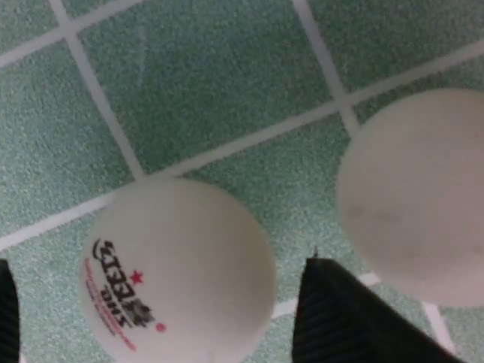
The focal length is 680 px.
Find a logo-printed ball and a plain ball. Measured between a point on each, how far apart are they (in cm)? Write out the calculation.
Logo-printed ball: pixel (175, 282), depth ≈ 11.8 cm
Plain ball: pixel (458, 195), depth ≈ 11.1 cm
Offset in the image plane ≈ 4.8 cm
Depth offset = 11.8 - 11.1 = 0.7 cm
Total distance = √(offset in the image plane² + depth offset²) = √(4.8² + 0.7²) = 4.9 cm
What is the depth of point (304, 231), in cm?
15.2
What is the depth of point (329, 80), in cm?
14.5
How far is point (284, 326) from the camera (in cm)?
15.6
